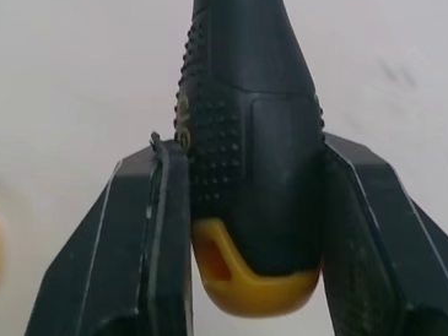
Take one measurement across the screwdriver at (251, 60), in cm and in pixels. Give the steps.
Physical size ≈ 2.2 cm
Endpoints: (182, 72), (301, 53)
Size in the image = sqrt((301 - 182)^2 + (72 - 53)^2) = 121 px
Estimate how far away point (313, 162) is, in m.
0.081
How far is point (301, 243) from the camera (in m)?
0.078
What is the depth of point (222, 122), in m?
0.082
